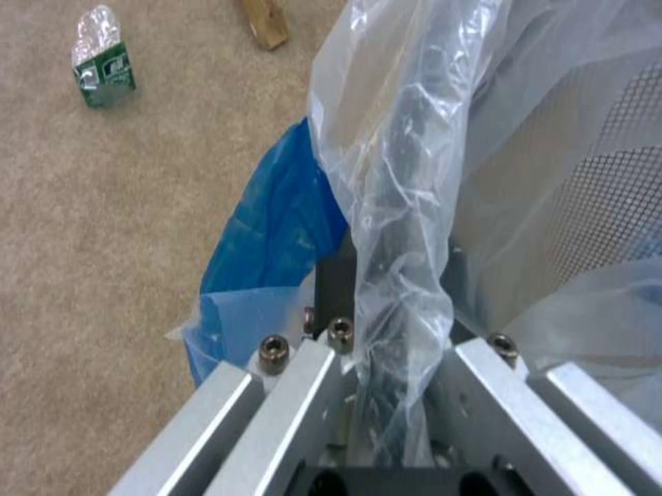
Camera-to-point (83, 252) range? Roughly is fine. -> 45 cm.
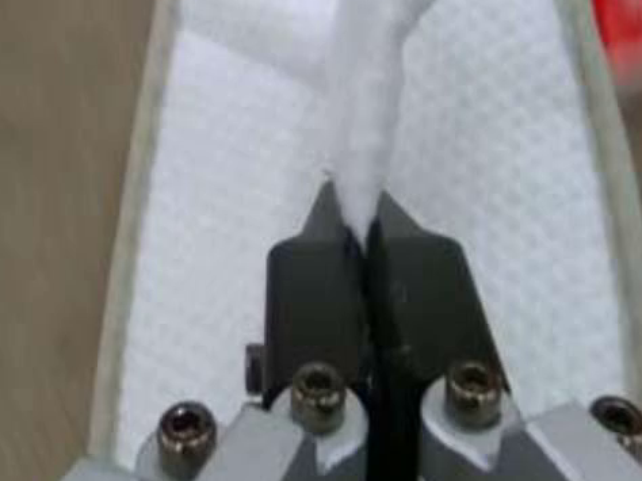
Camera-to-point (50, 145) range? Roughly is fine. -> 42 cm.
